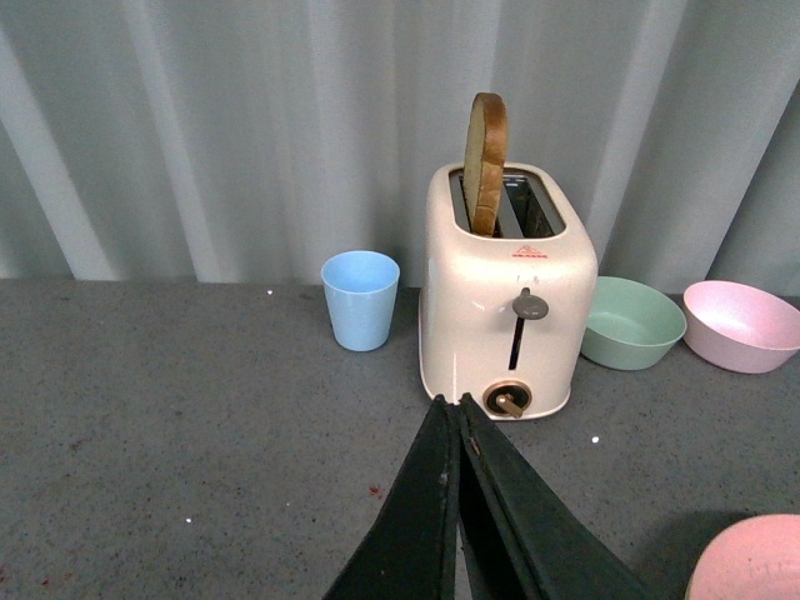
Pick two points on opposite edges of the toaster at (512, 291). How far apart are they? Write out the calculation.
Real span: about 12.7 cm
Edges: (424, 285), (591, 297)
Span in the image = sqrt((591 - 424)^2 + (297 - 285)^2) = 167 px
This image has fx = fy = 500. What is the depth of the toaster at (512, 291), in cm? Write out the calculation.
Depth = focal length * real span / span in the image = 500 * 12.7 / 167 = 38.0 cm
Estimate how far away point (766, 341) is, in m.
0.532
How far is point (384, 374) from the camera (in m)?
0.495
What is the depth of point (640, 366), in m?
0.498
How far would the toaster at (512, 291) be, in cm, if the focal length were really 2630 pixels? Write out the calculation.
Depth = focal length * real span / span in the image = 2630 * 12.7 / 167 = 200.0 cm
